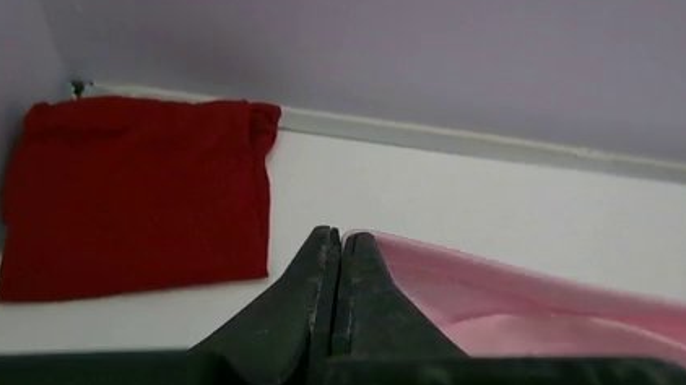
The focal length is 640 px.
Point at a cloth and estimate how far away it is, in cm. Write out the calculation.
Pixel: (132, 194)
Edges: (2, 198), (268, 205)
Apparent size = √((268 - 2)² + (205 - 198)²) = 266 px
Actual size ≈ 25.0 cm
Depth = focal length × actual size / apparent size = 640 × 25.0 / 266 = 60.2 cm
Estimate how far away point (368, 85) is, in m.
0.715
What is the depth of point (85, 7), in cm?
66.1
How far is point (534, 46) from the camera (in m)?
0.650
